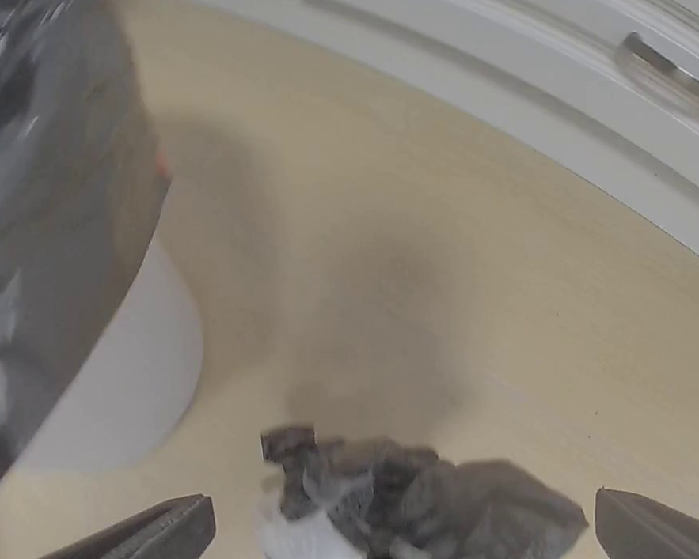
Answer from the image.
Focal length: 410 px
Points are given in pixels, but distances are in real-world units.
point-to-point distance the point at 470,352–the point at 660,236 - 26.8 cm
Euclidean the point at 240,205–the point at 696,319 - 46.4 cm
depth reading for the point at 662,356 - 30.9 cm
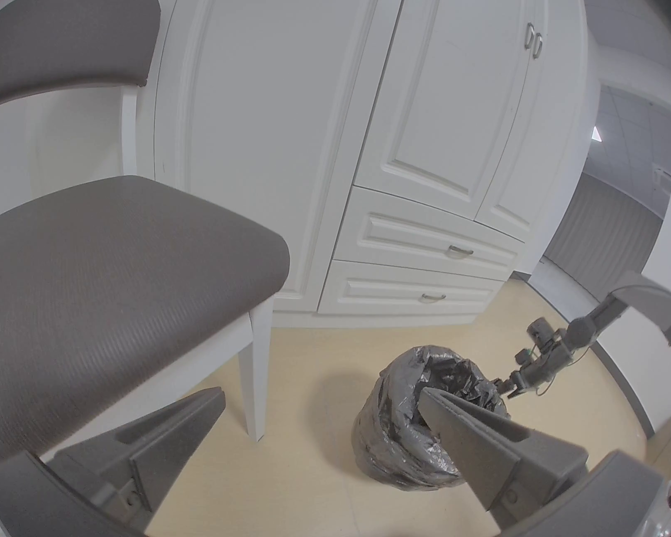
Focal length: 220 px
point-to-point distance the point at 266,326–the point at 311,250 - 33.1 cm
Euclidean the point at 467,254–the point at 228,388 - 78.1 cm
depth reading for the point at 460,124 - 41.1 cm
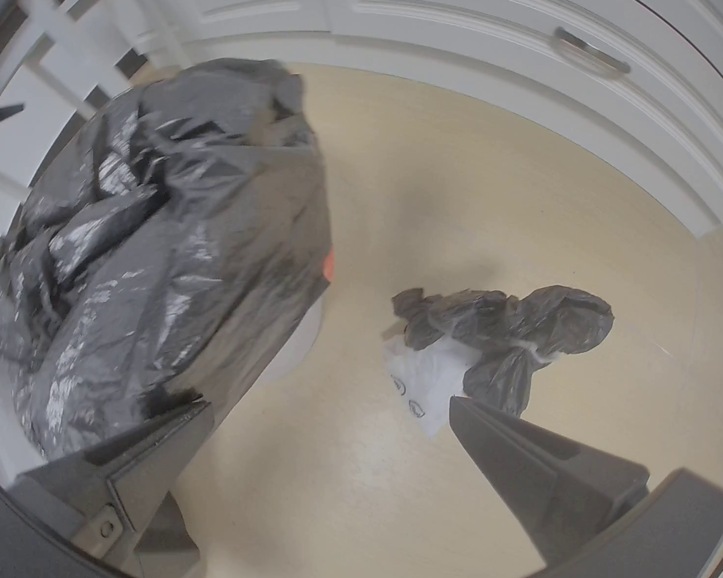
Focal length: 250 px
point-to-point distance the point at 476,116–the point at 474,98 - 4.8 cm
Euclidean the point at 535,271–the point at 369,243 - 21.2 cm
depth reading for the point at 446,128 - 34.6 cm
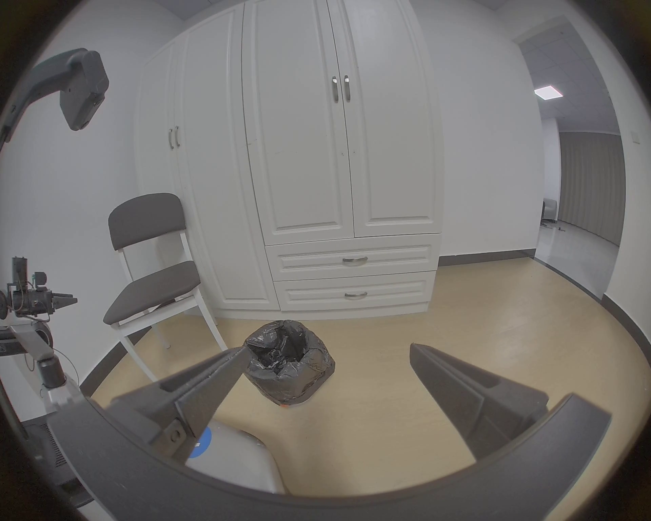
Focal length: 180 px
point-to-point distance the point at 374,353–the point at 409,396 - 23.4 cm
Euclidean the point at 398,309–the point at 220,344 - 85.7 cm
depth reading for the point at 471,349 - 58.2 cm
